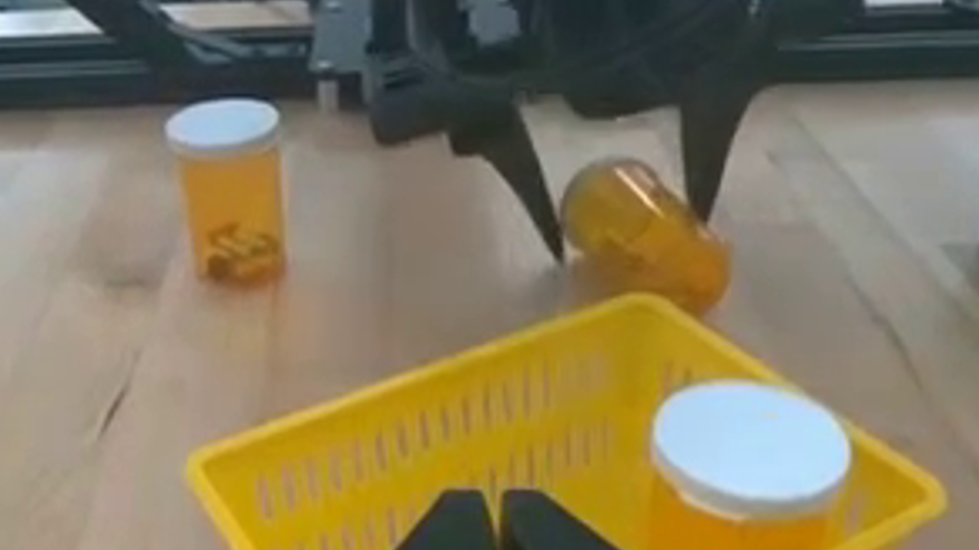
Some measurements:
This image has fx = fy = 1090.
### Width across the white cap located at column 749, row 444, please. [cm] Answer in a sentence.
The width across the white cap located at column 749, row 444 works out to 4.6 centimetres.

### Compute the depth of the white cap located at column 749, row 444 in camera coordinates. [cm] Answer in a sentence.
From the lens, the white cap located at column 749, row 444 is about 26.0 centimetres away.

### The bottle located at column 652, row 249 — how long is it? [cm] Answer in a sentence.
The maximum extent of the bottle located at column 652, row 249 is roughly 7.3 centimetres.

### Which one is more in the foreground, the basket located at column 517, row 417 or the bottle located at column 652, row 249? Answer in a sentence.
Of the two, the basket located at column 517, row 417 and the bottle located at column 652, row 249, the one nearest the camera is the basket.

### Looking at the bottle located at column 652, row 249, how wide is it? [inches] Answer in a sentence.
From the image, the width of the bottle located at column 652, row 249 is estimated at 1.7 inches.

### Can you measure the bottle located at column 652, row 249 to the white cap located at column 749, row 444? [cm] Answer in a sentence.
In the real scene, the bottle located at column 652, row 249 and the white cap located at column 749, row 444 are separated by 17.7 centimetres, point to point.

